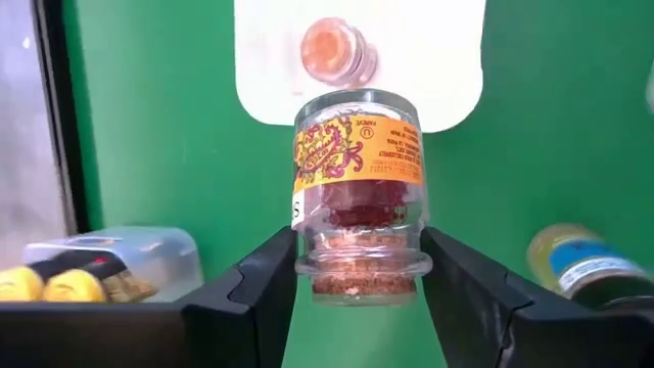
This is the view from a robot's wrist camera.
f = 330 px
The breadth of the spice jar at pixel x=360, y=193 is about 40 millimetres.
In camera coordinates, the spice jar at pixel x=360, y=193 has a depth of 91 millimetres.
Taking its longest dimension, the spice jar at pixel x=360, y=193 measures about 62 millimetres.
